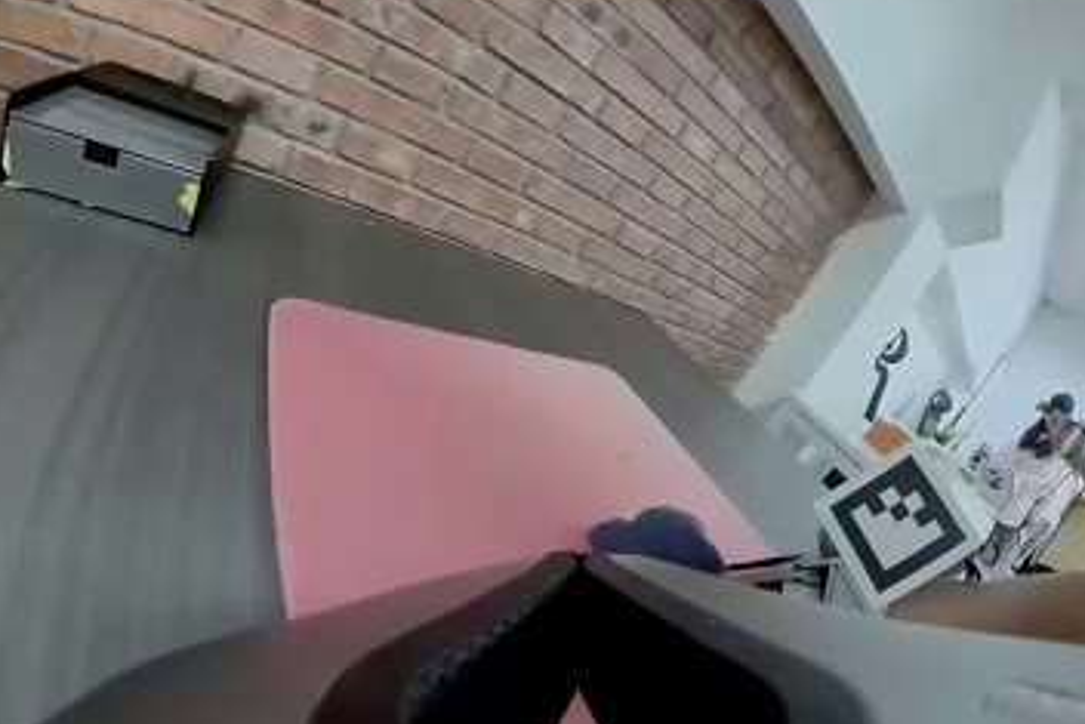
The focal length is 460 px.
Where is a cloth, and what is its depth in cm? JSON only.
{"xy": [655, 540], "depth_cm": 30.6}
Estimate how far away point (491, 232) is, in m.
0.798
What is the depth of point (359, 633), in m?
0.065
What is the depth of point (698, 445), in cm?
59.7
